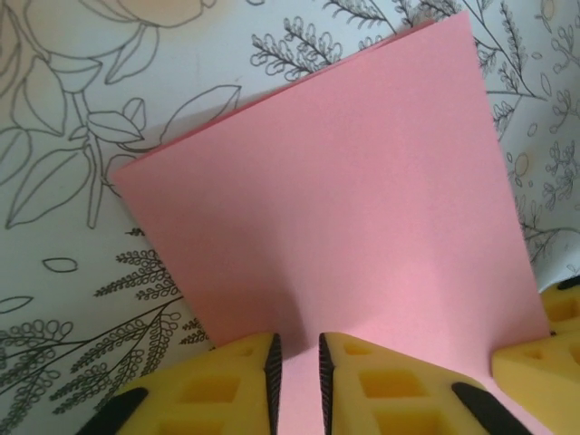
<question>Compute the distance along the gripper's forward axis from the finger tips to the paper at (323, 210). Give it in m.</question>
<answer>0.011 m</answer>
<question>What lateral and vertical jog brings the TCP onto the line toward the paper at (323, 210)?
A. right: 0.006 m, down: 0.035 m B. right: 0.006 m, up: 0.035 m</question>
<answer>B</answer>
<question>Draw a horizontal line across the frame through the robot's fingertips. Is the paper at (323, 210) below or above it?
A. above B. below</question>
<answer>A</answer>
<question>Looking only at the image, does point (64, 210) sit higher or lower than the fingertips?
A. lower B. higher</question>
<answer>B</answer>
